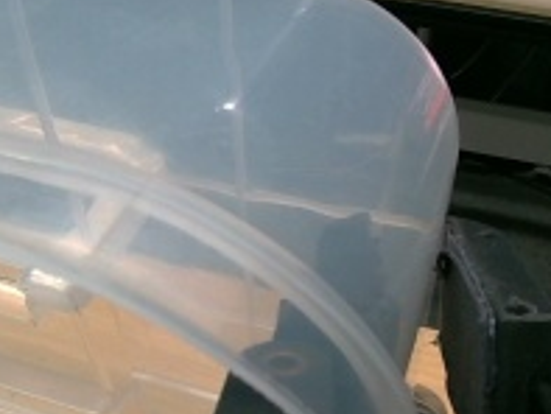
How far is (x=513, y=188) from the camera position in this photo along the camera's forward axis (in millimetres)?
1938

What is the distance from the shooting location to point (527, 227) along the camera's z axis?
1751 mm

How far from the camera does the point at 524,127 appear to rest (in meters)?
1.541

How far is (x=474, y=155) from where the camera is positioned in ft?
6.689

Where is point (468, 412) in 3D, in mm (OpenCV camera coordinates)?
(26, 28, 79)

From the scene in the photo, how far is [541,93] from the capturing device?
1.789 meters

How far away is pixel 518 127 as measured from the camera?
154.5cm

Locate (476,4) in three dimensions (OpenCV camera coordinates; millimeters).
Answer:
(325, -328, 954)

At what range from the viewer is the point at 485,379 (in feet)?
0.239

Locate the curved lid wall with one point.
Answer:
[353,169]

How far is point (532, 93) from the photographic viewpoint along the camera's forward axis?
1.796 m
